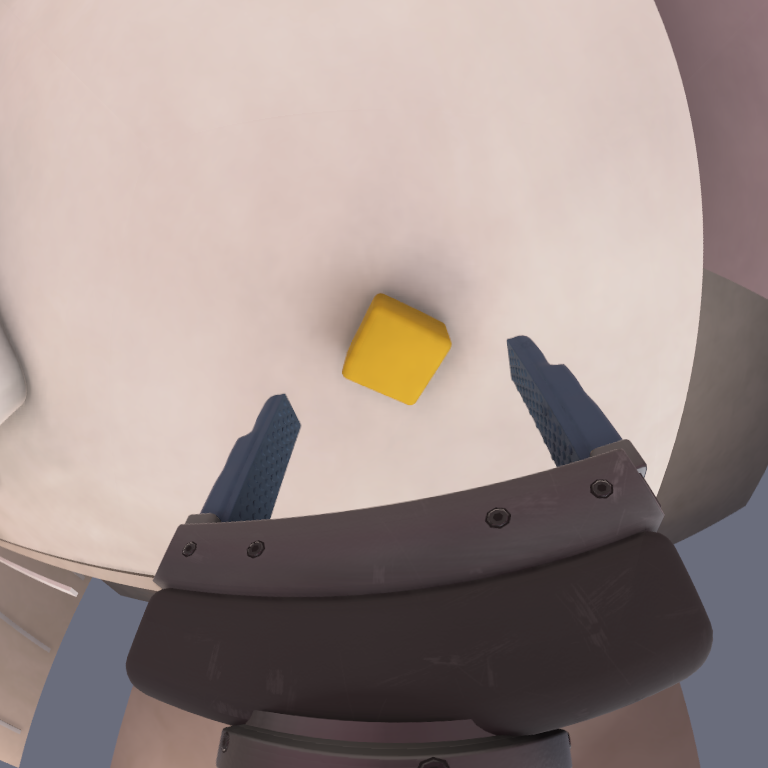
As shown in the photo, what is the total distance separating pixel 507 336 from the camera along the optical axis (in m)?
0.201

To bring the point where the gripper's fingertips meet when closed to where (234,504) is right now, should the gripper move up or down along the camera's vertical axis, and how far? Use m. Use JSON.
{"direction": "down", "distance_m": 0.038}

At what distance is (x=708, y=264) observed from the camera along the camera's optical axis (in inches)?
21.43

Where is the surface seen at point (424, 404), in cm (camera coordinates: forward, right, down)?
(22.8, 2.6, 1.3)

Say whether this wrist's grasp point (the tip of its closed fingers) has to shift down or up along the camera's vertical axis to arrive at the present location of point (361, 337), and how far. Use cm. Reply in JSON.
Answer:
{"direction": "up", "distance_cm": 2.4}

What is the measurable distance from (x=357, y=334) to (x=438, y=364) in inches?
1.81

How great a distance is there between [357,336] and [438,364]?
4.4 centimetres

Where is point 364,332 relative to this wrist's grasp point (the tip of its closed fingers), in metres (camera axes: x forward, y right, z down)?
(0.017, -0.015, -0.026)

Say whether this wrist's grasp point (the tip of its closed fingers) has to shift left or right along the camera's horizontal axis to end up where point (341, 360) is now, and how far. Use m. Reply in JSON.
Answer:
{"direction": "left", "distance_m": 0.032}

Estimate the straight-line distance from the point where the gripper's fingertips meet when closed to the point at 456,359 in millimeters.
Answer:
69

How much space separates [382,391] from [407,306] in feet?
0.158

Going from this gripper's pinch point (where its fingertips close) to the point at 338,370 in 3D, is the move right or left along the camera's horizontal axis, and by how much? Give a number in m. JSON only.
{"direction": "left", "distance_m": 0.034}

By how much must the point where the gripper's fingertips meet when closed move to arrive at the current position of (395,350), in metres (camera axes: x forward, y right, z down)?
(0.021, 0.000, -0.017)

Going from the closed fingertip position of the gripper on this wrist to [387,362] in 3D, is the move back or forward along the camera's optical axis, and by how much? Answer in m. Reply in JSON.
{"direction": "forward", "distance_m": 0.024}

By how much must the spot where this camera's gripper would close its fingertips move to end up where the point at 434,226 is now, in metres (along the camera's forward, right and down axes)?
(0.015, 0.021, -0.083)

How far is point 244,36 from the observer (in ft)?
0.362

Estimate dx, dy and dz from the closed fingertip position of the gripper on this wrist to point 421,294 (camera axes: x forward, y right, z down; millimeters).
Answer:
(35, 15, -50)

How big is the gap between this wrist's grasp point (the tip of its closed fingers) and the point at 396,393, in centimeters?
3.4

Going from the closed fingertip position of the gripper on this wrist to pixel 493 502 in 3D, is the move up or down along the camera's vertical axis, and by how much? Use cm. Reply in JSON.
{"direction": "down", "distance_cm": 2.2}

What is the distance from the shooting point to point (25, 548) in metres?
0.522
